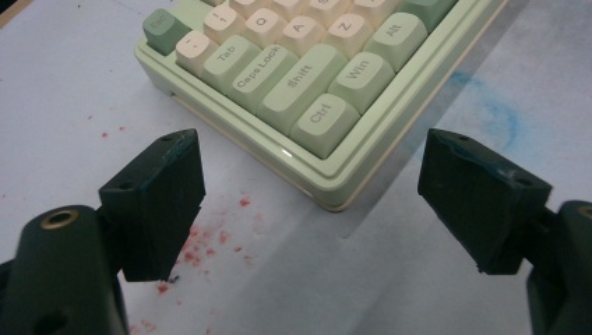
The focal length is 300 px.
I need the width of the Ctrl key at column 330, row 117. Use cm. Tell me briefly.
Probably around 2 centimeters.
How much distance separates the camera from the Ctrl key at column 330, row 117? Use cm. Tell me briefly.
Roughly 11 centimeters from the viewpoint.
